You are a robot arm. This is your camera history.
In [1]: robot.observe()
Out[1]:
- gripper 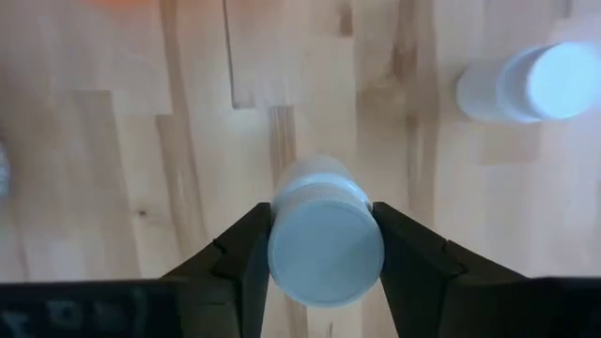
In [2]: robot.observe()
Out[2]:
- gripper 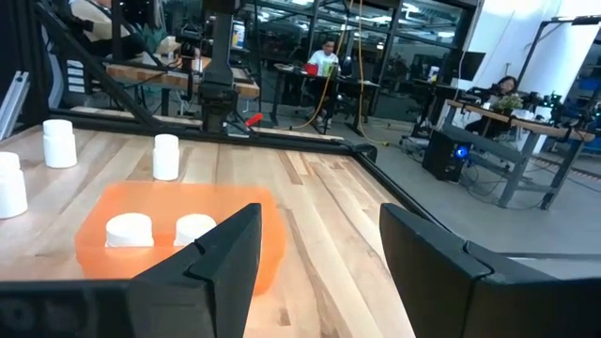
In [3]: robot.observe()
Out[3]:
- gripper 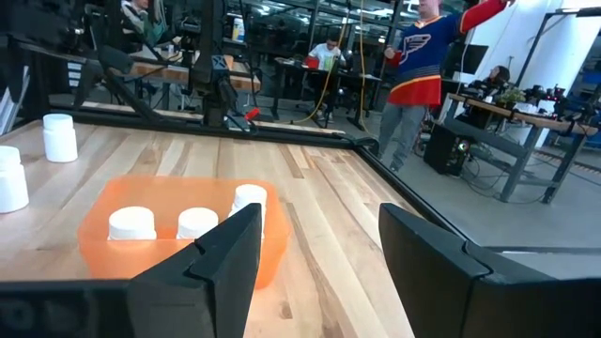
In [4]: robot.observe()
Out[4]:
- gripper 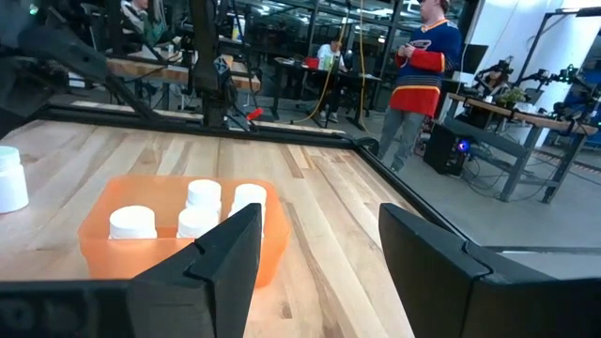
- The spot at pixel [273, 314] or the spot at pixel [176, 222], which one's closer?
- the spot at pixel [273, 314]
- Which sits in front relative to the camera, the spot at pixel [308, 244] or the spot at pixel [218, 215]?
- the spot at pixel [218, 215]
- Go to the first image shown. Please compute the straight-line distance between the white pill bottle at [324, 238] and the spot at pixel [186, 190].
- 6.7 in
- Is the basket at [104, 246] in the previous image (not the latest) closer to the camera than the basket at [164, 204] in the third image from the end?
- yes
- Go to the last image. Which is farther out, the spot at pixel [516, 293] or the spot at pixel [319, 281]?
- the spot at pixel [319, 281]
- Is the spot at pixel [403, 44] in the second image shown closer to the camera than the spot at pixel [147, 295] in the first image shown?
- no
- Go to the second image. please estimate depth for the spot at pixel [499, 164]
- 135.2 in
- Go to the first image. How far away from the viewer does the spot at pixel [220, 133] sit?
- 8.7 in
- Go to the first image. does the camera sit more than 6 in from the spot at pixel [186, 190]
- yes
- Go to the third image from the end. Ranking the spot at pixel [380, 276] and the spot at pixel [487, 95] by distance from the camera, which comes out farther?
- the spot at pixel [487, 95]
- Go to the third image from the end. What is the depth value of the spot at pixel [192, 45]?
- 61.4 in
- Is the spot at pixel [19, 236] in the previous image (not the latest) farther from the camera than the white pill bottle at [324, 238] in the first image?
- yes
